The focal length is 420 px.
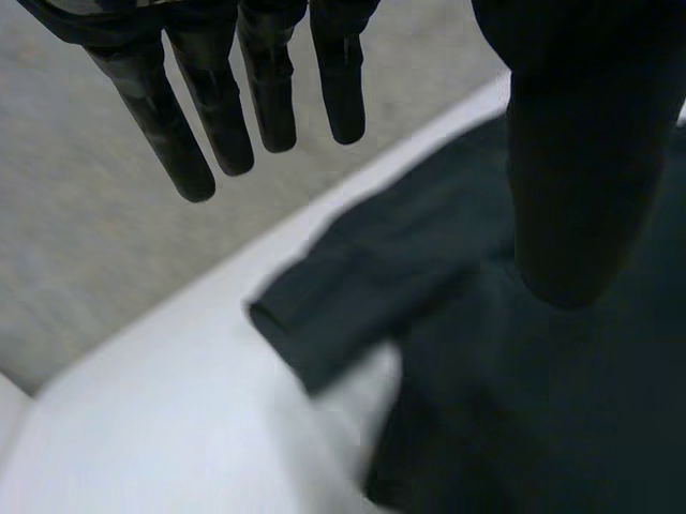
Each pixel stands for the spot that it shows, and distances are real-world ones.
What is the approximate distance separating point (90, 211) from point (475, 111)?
2.177 ft

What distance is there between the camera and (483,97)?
0.810 metres

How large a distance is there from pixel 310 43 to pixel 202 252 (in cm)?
39.8

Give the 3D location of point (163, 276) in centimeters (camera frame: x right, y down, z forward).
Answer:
(-30.2, 2.7, 70.2)

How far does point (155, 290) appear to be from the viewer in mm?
703

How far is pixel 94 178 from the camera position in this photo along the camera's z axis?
62.3 cm

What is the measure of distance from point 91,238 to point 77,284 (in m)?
0.077

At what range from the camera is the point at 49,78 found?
0.572 metres

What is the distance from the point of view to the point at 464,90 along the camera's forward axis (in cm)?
84.9

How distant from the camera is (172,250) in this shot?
696 mm

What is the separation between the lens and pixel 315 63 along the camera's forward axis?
2.346 ft

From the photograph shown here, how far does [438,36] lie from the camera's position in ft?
2.614

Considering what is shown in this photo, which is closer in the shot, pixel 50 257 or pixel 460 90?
pixel 50 257

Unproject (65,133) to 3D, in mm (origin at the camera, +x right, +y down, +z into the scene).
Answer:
(-397, -182, 595)

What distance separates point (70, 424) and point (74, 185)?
0.334 metres

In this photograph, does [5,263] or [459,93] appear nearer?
[5,263]

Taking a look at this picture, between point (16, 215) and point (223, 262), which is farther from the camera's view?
point (223, 262)

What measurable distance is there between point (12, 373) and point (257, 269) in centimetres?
41.6

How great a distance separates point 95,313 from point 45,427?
18.6 centimetres

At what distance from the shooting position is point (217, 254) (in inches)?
28.70

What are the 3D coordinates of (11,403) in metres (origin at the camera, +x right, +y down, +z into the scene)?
(-0.482, 0.207, 0.604)
